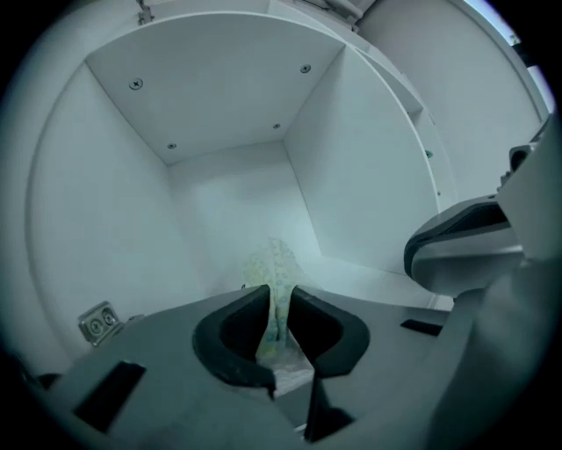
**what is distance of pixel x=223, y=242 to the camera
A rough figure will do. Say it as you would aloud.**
Twenty-five centimetres.

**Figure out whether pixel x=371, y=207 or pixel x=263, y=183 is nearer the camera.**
Pixel x=371, y=207.

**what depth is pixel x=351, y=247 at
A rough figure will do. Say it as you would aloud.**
Twenty-two centimetres.

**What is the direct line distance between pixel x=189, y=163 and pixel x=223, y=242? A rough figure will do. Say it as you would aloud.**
Eighteen centimetres.

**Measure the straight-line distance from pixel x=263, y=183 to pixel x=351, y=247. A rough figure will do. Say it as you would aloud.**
Twenty-two centimetres.

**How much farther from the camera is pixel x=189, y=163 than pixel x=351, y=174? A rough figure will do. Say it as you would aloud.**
Six centimetres.

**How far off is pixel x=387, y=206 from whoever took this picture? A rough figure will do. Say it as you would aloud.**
Fourteen centimetres.

